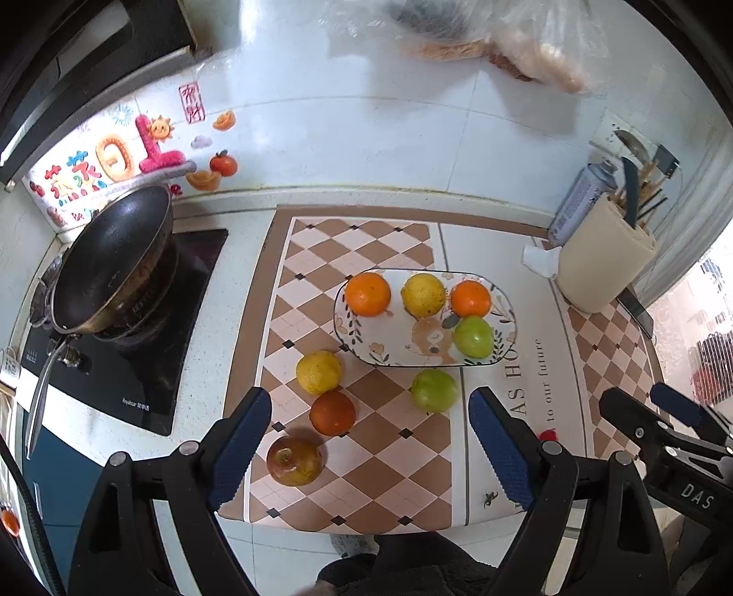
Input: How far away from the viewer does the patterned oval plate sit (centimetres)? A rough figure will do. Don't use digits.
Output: thirty-nine centimetres
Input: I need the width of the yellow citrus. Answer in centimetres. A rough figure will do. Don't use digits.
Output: six centimetres
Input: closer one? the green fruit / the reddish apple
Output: the reddish apple
